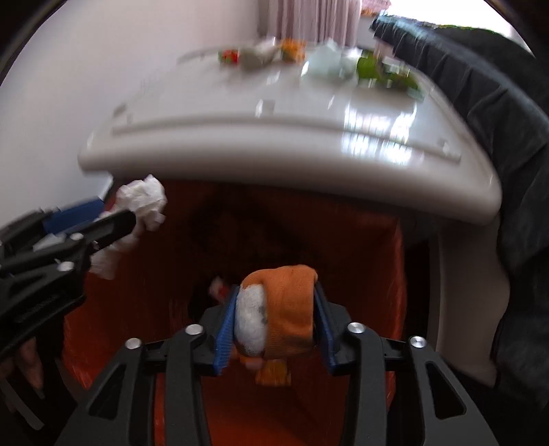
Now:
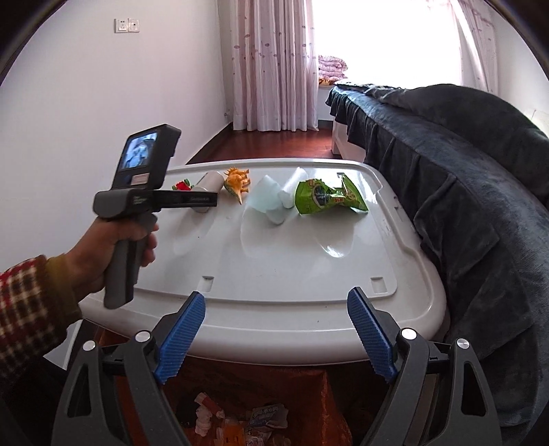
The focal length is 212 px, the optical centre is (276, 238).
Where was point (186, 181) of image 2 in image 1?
[234, 51]
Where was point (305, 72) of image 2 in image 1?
[348, 0]
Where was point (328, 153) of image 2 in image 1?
hidden
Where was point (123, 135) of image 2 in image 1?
[154, 35]
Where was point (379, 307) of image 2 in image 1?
[448, 164]
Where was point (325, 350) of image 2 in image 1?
[408, 179]
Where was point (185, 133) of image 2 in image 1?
[217, 40]
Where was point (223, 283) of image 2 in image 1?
[286, 111]
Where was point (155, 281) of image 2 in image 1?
[200, 114]
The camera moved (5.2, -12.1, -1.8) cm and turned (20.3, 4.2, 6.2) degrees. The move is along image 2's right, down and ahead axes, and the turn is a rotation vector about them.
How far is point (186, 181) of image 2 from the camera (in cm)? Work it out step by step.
In image 1: (234, 51)
Lens distortion: too large to triangulate
Depth by eye ≈ 42.6 cm
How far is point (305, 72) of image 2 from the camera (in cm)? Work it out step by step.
In image 1: (348, 0)
Lens distortion: too large to triangulate
Depth by eye ≈ 141.0 cm
